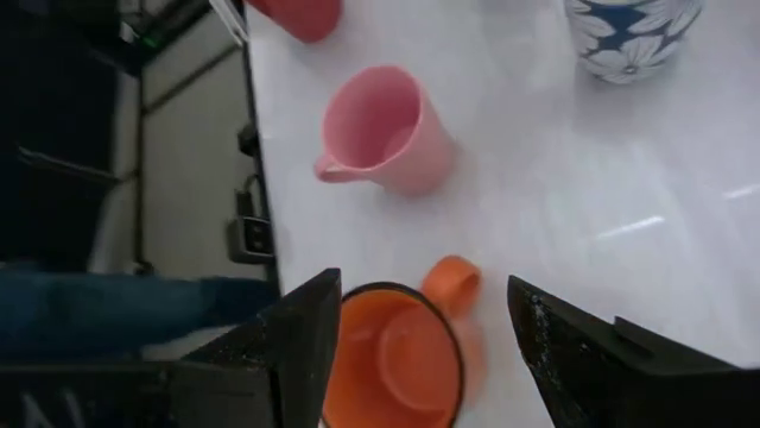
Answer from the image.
> If you had to move the white floral mug at (629, 31) by hand to line it up with the gripper, which sideways direction in the image would you move it?
left
> Taking the orange mug at (407, 373) as the reference point, is the white floral mug at (629, 31) to the right or to the left in the picture?
right
> Direction check: does moving the white floral mug at (629, 31) to the pink mug at (388, 144) mean going left or right in the image?
left
